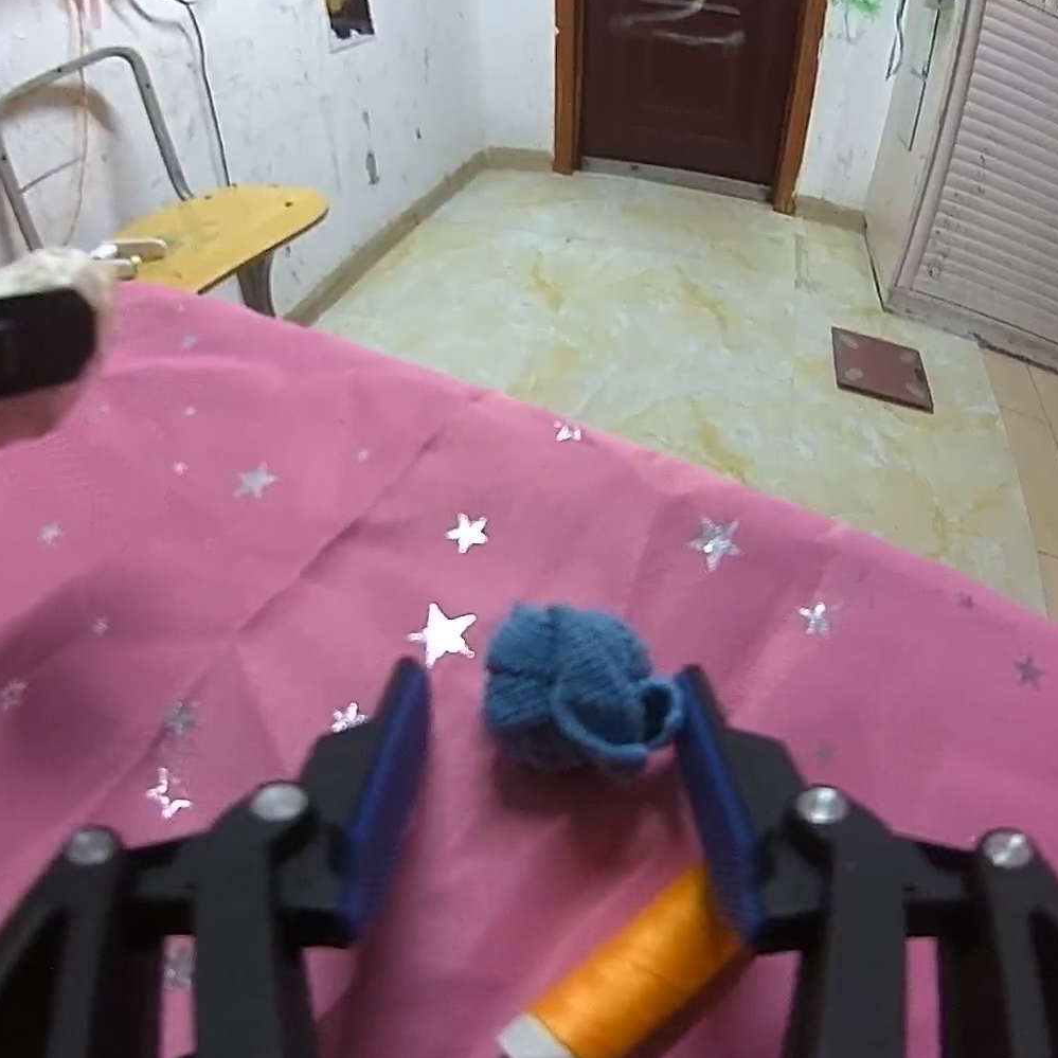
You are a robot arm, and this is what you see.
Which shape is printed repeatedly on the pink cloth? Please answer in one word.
Stars
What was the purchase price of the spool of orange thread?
Cannot be determined from the photo.
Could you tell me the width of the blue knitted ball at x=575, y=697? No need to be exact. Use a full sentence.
The real width of the blue knitted ball at x=575, y=697 is roughly 4 centimeters.
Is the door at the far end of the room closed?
Yes, the door is closed.
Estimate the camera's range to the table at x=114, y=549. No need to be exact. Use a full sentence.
In this image, the depth of the table at x=114, y=549 is roughly 16 centimeters.
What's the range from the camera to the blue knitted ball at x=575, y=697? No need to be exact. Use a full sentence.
From the lens, the blue knitted ball at x=575, y=697 is about 11 centimeters away.
